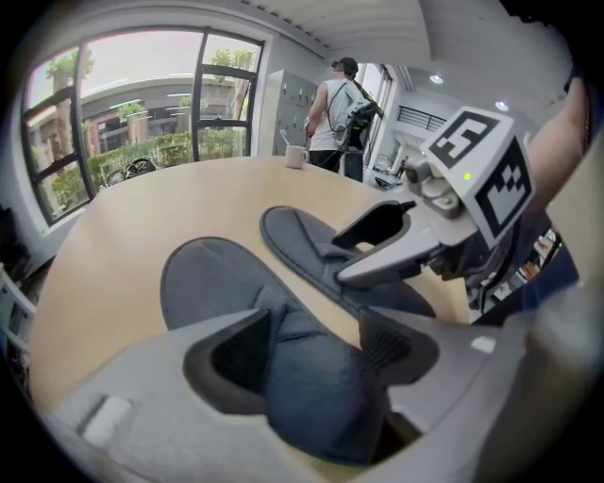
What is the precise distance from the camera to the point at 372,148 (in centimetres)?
530.5

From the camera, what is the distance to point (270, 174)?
17.74 inches

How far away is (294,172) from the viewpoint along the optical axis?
52.9cm

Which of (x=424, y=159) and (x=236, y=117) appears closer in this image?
(x=424, y=159)

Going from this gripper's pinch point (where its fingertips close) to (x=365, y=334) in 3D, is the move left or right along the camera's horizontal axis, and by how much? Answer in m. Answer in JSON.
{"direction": "right", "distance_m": 0.032}

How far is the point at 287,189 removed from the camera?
36.1 cm

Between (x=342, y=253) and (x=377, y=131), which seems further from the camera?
(x=377, y=131)

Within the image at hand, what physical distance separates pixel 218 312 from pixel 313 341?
7.1cm

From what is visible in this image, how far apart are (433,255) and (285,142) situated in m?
2.36

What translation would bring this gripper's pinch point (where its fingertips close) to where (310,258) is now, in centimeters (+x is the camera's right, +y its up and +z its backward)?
(-0.4, 3.0, -4.6)

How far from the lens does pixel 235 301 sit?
0.308ft

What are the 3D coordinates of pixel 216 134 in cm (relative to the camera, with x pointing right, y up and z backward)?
(-142.2, 164.3, -172.0)

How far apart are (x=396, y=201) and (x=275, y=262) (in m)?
0.15

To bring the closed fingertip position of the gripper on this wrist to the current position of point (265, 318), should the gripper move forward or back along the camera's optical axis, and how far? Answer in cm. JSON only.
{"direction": "back", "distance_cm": 2.8}

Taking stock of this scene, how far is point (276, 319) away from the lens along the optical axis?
0.09m

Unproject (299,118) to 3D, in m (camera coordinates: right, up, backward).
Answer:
(-0.106, 1.829, -1.781)

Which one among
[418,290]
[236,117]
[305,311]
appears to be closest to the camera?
[305,311]

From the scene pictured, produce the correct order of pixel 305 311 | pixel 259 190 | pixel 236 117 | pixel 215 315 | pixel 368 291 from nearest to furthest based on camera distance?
pixel 215 315, pixel 305 311, pixel 368 291, pixel 259 190, pixel 236 117

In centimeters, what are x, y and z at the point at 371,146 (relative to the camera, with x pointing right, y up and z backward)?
(283.5, 401.3, -526.4)

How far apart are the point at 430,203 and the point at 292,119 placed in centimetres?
237.9

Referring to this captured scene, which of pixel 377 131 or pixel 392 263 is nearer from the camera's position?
pixel 392 263

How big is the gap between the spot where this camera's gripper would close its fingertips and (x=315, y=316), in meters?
0.02

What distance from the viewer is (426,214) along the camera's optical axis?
0.09 metres

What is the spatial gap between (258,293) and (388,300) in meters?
0.13

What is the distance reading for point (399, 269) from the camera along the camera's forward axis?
95 millimetres

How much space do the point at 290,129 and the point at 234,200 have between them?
2.19m

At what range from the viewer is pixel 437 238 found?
0.08m
